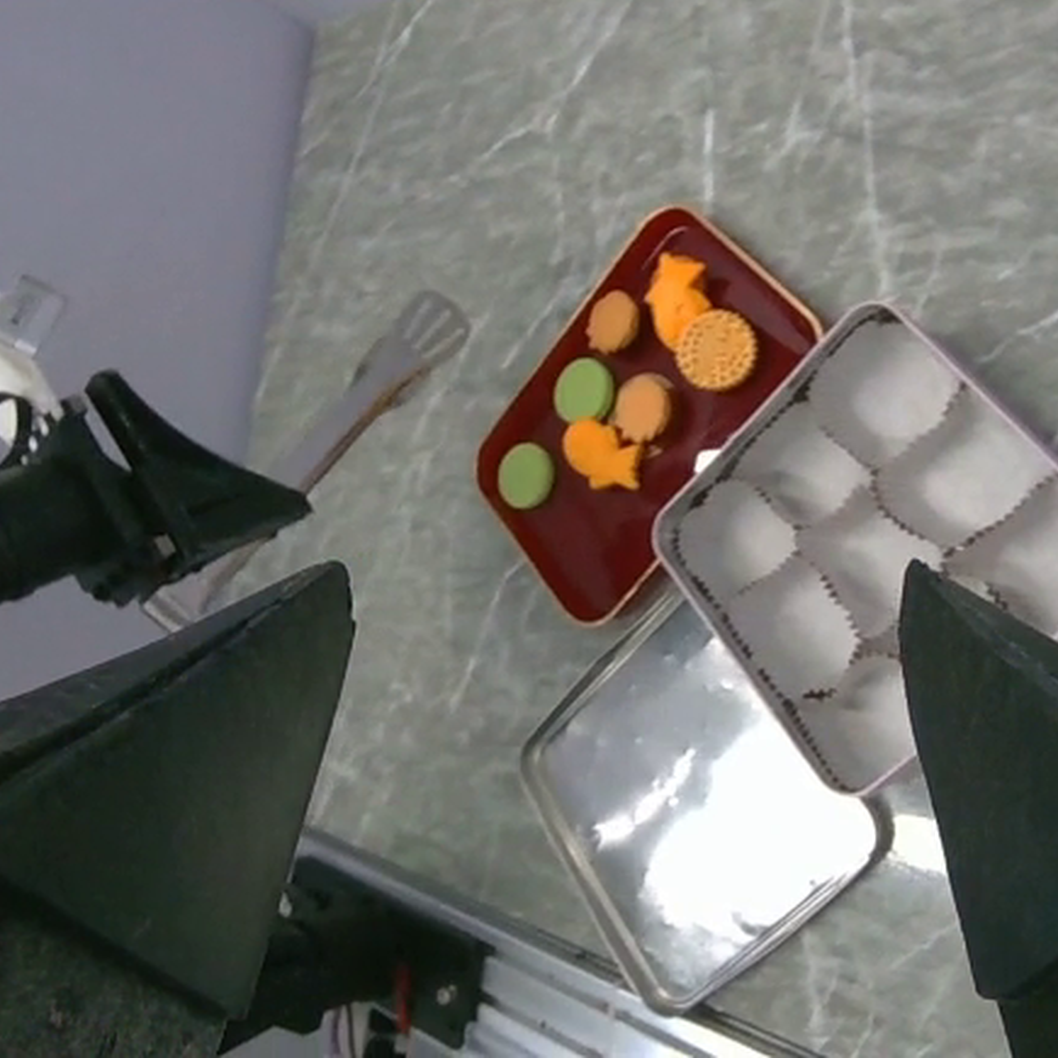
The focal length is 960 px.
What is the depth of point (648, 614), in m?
0.59
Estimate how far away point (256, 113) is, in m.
0.88
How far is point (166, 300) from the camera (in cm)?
82.0
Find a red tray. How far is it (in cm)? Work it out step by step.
Pixel: (563, 560)
Edges: (529, 558), (750, 256)
Size in pixels = √((750 - 529)² + (558 - 256)²) = 374 px
Physical size ≈ 24.2 cm
Distance = focal length · physical size / size in pixels = 960 · 24.2 / 374 = 62.1 cm
